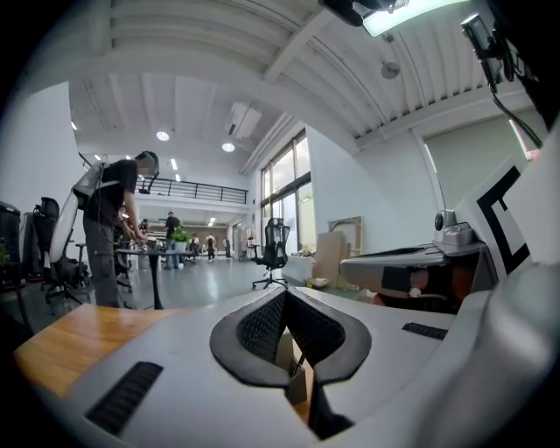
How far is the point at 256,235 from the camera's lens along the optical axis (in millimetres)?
5243

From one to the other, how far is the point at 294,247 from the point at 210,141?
18.317 feet

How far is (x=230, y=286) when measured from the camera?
2185 millimetres

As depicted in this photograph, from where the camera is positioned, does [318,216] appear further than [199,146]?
No

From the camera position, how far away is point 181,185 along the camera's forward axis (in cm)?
496.9

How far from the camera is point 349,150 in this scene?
2.055 metres

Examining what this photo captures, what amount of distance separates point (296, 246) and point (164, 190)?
20.089 feet

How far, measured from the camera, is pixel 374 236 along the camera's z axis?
189.1 cm

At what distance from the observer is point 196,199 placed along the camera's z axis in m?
5.076

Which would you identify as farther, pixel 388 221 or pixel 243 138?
pixel 243 138

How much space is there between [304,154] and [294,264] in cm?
321.6

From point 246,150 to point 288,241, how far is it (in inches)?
184.21

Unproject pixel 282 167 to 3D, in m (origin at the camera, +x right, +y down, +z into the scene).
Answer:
(-0.008, -2.094, 4.785)

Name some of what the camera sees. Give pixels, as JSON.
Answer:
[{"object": "person", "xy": [108, 228]}, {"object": "thin dark pen", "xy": [301, 360]}, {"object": "holder", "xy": [284, 355]}]

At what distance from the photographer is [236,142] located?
200.00 inches

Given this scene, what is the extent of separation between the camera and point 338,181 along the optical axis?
2.498m

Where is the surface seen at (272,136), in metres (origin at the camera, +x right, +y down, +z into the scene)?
(-0.356, -3.110, 4.285)

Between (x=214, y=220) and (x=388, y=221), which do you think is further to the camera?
(x=214, y=220)
